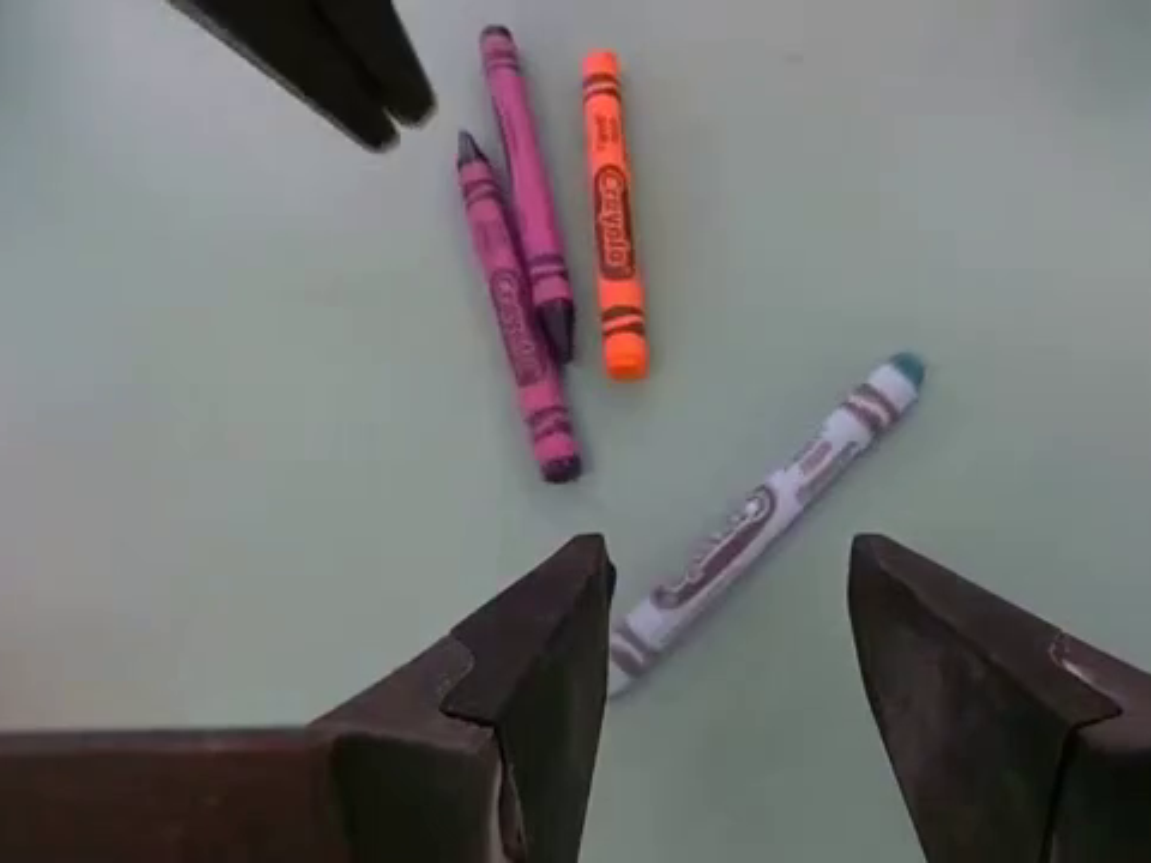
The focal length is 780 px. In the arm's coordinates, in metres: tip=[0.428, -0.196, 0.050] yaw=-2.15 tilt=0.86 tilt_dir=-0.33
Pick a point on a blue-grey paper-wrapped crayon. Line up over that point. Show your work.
Blue-grey paper-wrapped crayon: pixel (766, 518)
Where the gripper would land: (765, 625)
Offset right in the picture ≈ 0.002 m
Offset up in the picture ≈ 0.018 m
Picture right, in the arm's axes = (cos(yaw), sin(yaw)) = (cos(-2.15), sin(-2.15)) = (-0.547, -0.837)
Picture up, in the arm's axes = (-sin(yaw), cos(yaw)) = (0.837, -0.547)
Move = offset right × picture right + offset up × picture up = 0.002 × (-0.547, -0.837) + 0.018 × (0.837, -0.547) = (0.014, -0.012) m
New position = tip + move = (0.428, -0.196) + (0.014, -0.012) = (0.442, -0.208) m
Distance to move = √(0.014² + (-0.012)²) = 0.018 m
Lined up to begin with (within 0.02 m)? 0.018 < 0.02, so yes
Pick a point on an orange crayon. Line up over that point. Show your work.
Orange crayon: pixel (610, 214)
Where the gripper would land: (765, 625)
Offset right in the picture ≈ -0.023 m
Offset up in the picture ≈ 0.081 m
Picture right, in the arm's axes = (cos(yaw), sin(yaw)) = (cos(-2.15), sin(-2.15)) = (-0.547, -0.837)
Picture up, in the arm's axes = (-sin(yaw), cos(yaw)) = (0.837, -0.547)
Move = offset right × picture right + offset up × picture up = -0.023 × (-0.547, -0.837) + 0.081 × (0.837, -0.547) = (0.080, -0.025) m
New position = tip + move = (0.428, -0.196) + (0.080, -0.025) = (0.508, -0.221) m
Distance to move = √(0.080² + (-0.025)²) = 0.084 m
Lined up to begin with (within 0.02 m)? 0.084 ≥ 0.02, so no
